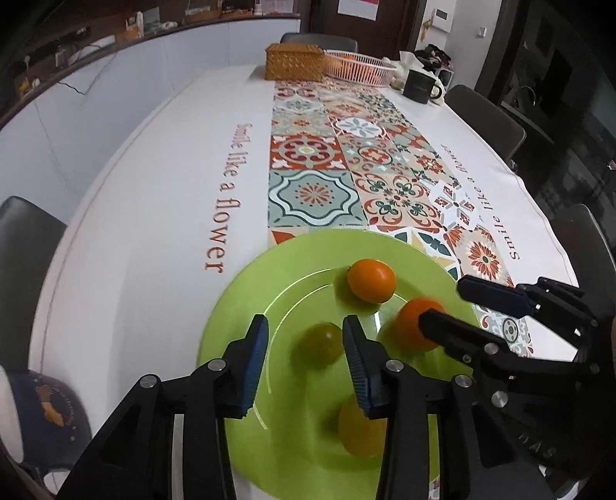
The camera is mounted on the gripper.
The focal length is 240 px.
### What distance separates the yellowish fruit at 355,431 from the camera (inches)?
3.9 inches

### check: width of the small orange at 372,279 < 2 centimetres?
no

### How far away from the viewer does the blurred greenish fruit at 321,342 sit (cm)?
13.9 centimetres

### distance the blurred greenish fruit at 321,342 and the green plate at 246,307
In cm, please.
5.6 centimetres

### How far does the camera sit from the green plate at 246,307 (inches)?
6.2 inches

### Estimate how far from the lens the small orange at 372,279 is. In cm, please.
16.2 centimetres

